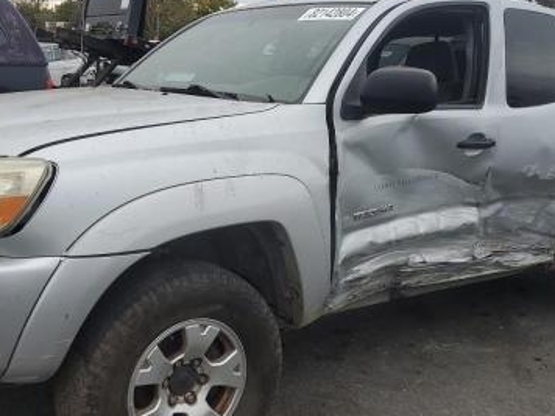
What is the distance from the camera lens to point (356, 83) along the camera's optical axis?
339 centimetres

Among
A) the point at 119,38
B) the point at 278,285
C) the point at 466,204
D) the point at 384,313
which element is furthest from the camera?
the point at 119,38

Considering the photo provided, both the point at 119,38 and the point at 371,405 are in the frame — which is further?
the point at 119,38

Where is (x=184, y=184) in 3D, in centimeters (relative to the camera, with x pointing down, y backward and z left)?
(-8, -276, 30)

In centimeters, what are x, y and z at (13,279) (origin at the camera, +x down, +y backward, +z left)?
(21, -247, 77)

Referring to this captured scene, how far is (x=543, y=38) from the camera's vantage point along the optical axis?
4354 millimetres

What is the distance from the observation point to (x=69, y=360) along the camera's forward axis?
2.72 meters

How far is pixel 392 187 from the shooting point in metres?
3.47

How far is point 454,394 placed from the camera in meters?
3.86

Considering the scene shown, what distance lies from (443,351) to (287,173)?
5.96 ft

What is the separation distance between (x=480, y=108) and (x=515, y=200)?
0.49 metres

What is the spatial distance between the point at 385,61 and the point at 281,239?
3.79 feet

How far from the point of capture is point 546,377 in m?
4.11

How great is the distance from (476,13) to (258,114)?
1.54 metres

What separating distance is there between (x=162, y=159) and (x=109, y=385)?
2.41 feet

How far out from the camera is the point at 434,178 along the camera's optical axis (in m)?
3.65

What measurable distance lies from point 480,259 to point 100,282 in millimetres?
2038

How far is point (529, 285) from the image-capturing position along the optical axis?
5.72 meters

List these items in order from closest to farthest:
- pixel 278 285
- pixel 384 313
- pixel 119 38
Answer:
pixel 278 285
pixel 384 313
pixel 119 38

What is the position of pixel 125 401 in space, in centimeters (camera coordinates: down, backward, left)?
(62, -270, 48)

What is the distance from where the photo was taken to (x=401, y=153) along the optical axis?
3.50 metres

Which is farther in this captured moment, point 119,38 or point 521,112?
point 119,38

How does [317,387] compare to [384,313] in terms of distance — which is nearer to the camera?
[317,387]
